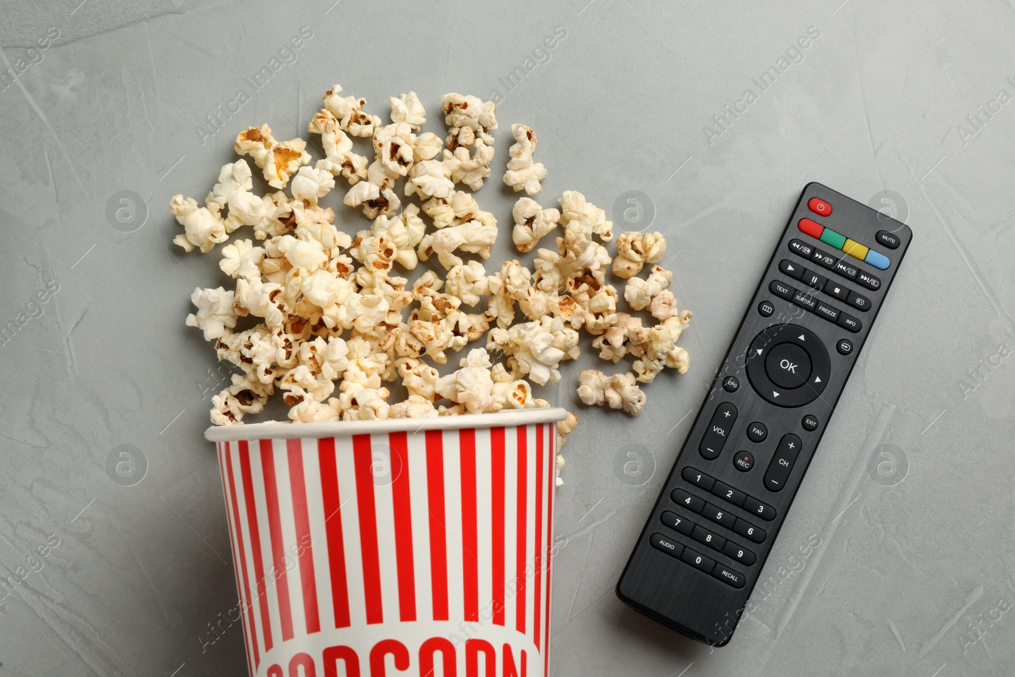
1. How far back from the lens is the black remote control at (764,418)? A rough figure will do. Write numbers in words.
Thirty-nine centimetres.
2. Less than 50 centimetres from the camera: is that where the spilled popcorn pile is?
Yes.
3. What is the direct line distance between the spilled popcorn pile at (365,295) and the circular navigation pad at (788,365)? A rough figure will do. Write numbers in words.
Seventeen centimetres.
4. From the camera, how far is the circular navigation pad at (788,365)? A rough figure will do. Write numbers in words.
Thirty-nine centimetres.
